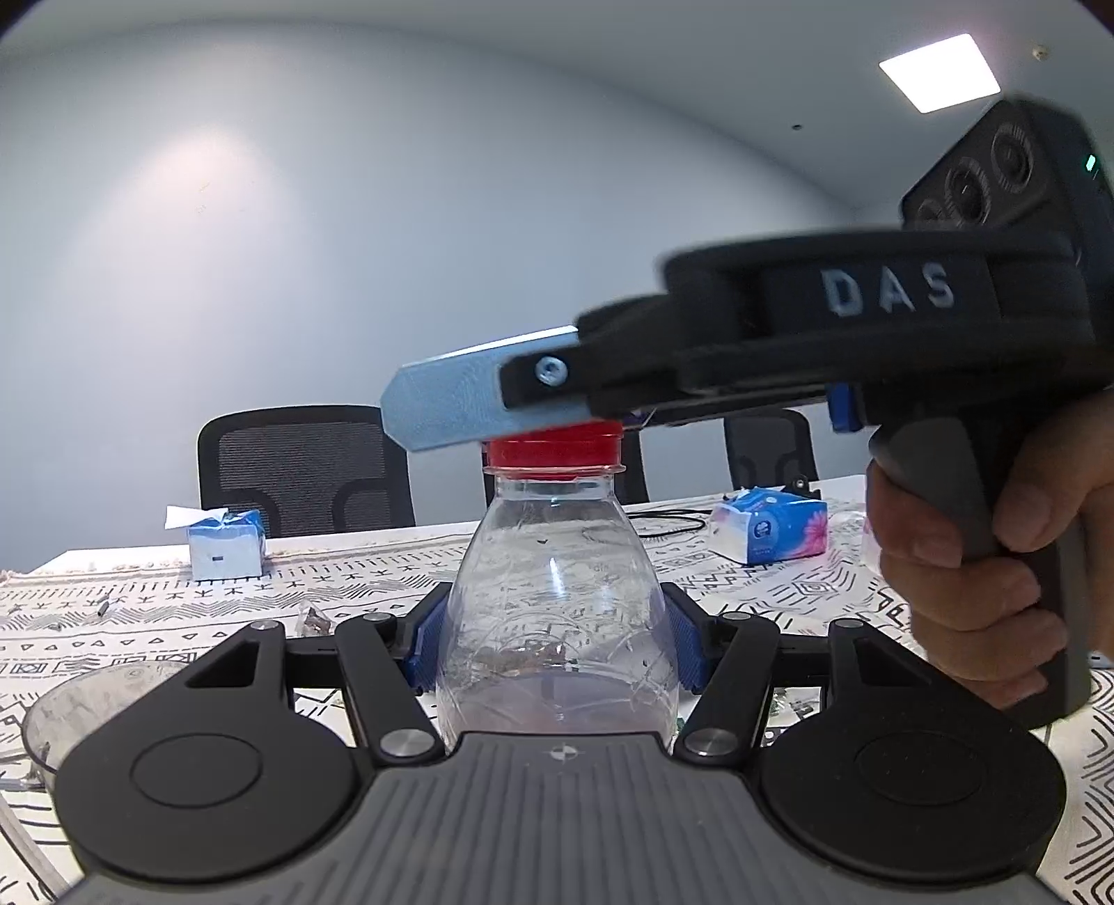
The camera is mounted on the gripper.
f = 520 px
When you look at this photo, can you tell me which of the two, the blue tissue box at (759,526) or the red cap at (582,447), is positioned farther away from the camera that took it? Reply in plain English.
Ranking the blue tissue box at (759,526) and the red cap at (582,447) by depth, the farther comes out as the blue tissue box.
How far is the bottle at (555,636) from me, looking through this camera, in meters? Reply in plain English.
The camera sees the bottle at (555,636) at a depth of 0.101 m.
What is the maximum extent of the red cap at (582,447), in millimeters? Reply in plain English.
The physical length of the red cap at (582,447) comes to roughly 29 mm.
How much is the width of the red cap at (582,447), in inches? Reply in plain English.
To grasp the red cap at (582,447), the gripper must open about 0.4 in.
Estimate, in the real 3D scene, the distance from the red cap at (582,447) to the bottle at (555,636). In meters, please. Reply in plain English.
The distance from the red cap at (582,447) to the bottle at (555,636) is 0.040 m.
